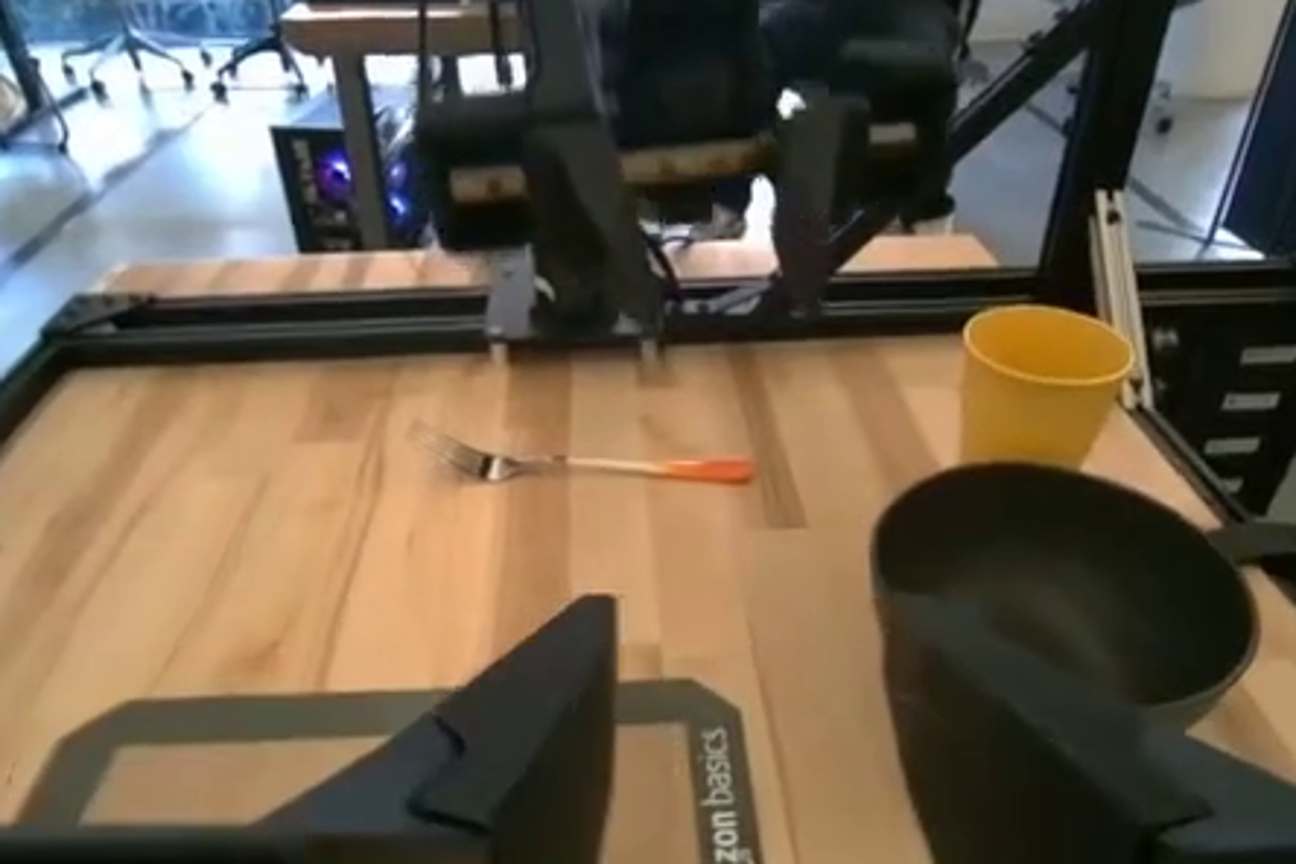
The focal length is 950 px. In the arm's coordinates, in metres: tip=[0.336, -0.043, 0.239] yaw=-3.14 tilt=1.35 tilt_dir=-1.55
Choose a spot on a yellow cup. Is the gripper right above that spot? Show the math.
Yellow cup: at (1020, 401)
Spot straight below the gripper: below the image
Gap right in the image ≈ 0.148 m
Gap up in the image ≈ 0.324 m
Image right, in the arm's axes = (cos(yaw), sin(yaw)) = (cos(-3.14), sin(-3.14)) = (-1.000, -0.002)
Image up, in the arm's axes = (-sin(yaw), cos(yaw)) = (0.002, -1.000)
Move = gap right × image right + gap up × image up = 0.148 × (-1.000, -0.002) + 0.324 × (0.002, -1.000) = (-0.147, -0.324) m
Target = tip + move = (0.336, -0.043) + (-0.147, -0.324) = (0.189, -0.367) m
Length of the move = √((-0.147)² + (-0.324)²) = 0.356 m
Lined up (within 0.02 m)? 0.356 ≥ 0.02, so no
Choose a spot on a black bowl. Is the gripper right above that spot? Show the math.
Black bowl: at (1090, 576)
Spot straight below the gripper: below the image
Gap right in the image ≈ 0.169 m
Gap up in the image ≈ 0.262 m
Image right, in the arm's axes = (cos(yaw), sin(yaw)) = (cos(-3.14), sin(-3.14)) = (-1.000, -0.002)
Image up, in the arm's axes = (-sin(yaw), cos(yaw)) = (0.002, -1.000)
Move = gap right × image right + gap up × image up = 0.169 × (-1.000, -0.002) + 0.262 × (0.002, -1.000) = (-0.168, -0.262) m
Target = tip + move = (0.336, -0.043) + (-0.168, -0.262) = (0.168, -0.305) m
Length of the move = √((-0.168)² + (-0.262)²) = 0.311 m
Lined up (within 0.02 m)? 0.311 ≥ 0.02, so no
